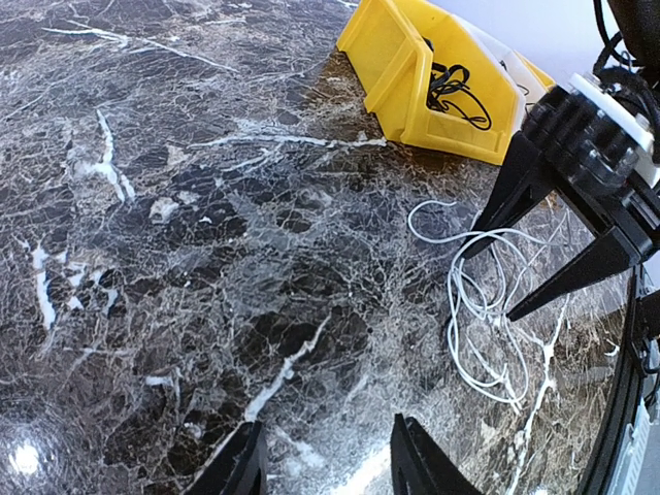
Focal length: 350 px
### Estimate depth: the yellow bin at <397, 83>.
23.8 cm

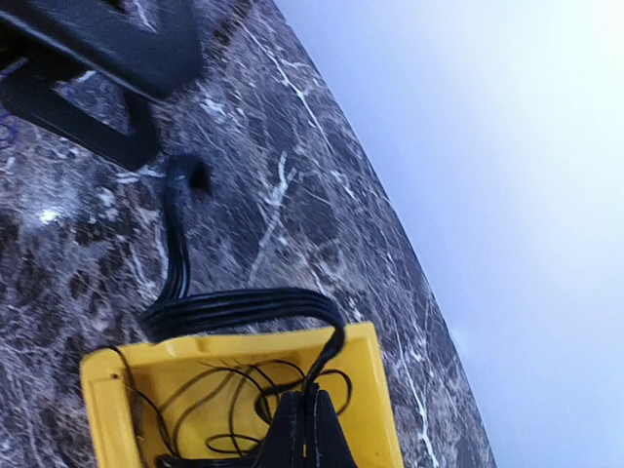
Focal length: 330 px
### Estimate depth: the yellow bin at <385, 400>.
19.9 cm

